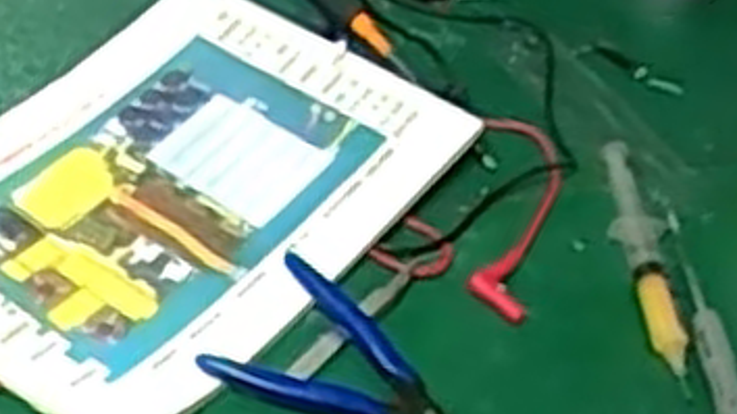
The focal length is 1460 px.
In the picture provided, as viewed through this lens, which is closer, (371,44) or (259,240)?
(259,240)

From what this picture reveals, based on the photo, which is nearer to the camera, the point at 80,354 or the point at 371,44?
the point at 80,354

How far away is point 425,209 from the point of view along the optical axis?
0.782 meters

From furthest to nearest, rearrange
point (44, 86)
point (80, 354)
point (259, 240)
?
point (44, 86)
point (259, 240)
point (80, 354)

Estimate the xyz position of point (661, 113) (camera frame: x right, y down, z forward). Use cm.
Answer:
(17.2, -5.5, 88.6)

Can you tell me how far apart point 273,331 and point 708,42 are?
340mm

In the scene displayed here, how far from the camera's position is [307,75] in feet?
2.768

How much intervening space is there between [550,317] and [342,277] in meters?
0.108

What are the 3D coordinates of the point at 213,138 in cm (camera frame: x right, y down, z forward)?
(-8.6, -3.8, 81.1)

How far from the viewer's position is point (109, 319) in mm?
712

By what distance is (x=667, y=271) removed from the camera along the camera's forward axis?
75.2cm

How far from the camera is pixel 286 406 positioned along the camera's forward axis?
0.689 m

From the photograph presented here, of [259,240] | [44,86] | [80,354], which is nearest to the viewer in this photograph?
[80,354]

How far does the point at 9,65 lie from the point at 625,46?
1.212 feet

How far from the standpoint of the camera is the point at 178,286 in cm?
73.7

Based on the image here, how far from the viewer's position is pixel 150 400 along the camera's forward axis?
0.682 metres

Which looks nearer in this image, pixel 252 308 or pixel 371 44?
pixel 252 308

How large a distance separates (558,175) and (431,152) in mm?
72

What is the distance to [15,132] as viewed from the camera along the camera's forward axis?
0.810m

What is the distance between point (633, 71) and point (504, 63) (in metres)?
0.077

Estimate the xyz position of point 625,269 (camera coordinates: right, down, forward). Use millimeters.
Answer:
(131, 32, 763)

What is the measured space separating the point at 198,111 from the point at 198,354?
18.0 centimetres

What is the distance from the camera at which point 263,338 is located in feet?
2.360
